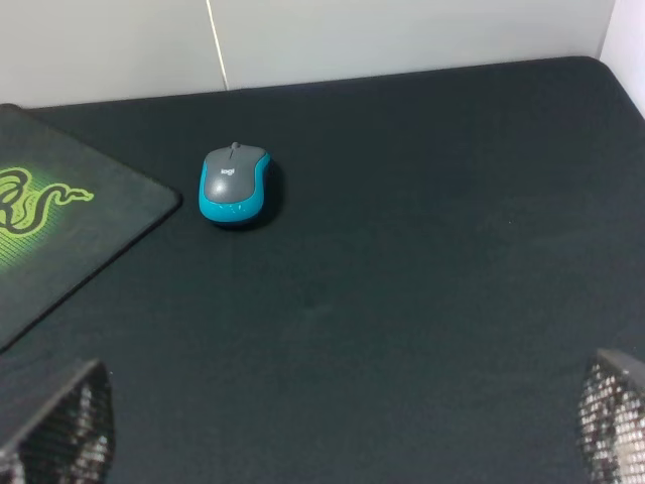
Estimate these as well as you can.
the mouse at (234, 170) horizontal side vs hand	left
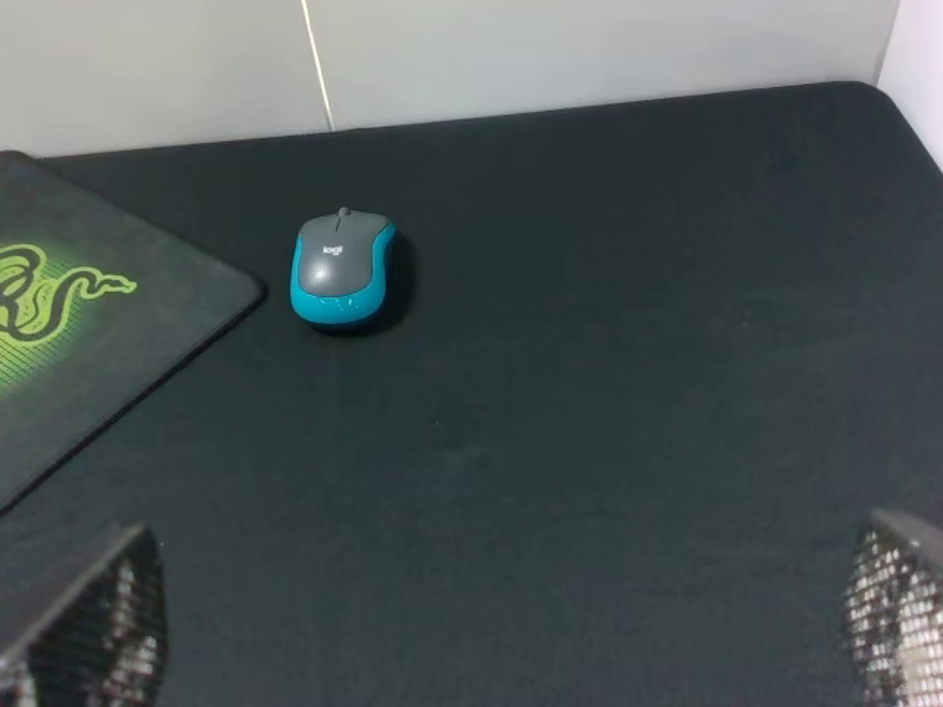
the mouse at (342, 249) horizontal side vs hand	left
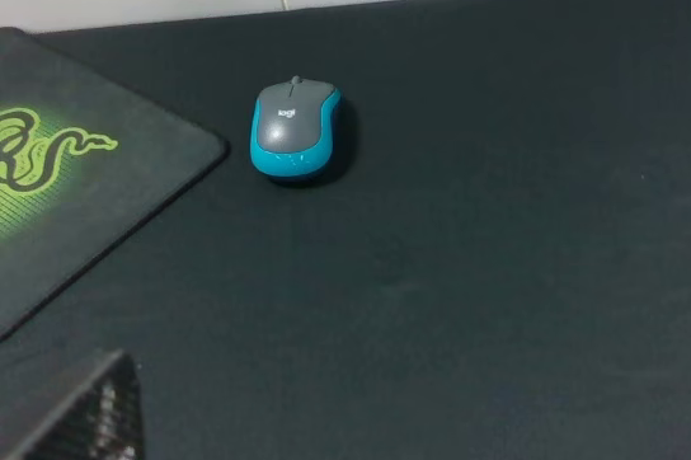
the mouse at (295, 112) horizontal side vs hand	left
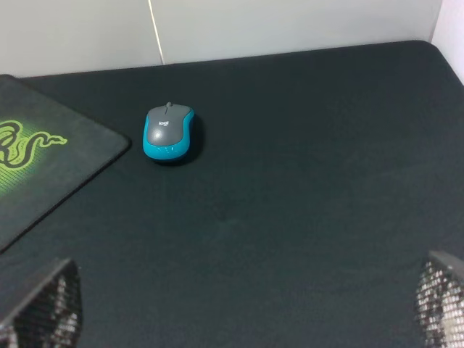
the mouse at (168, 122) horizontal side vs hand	left
